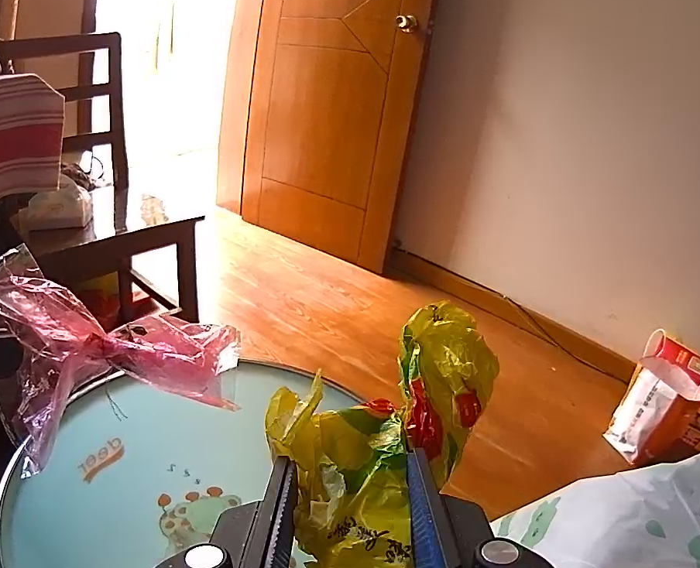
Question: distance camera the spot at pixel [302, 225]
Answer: 2.054 metres

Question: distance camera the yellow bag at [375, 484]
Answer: 0.106 metres

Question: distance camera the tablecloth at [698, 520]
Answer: 0.195 metres

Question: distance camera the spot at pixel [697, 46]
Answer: 1.053 metres

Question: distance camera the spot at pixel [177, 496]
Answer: 0.320 metres

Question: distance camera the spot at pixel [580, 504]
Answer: 0.239 metres

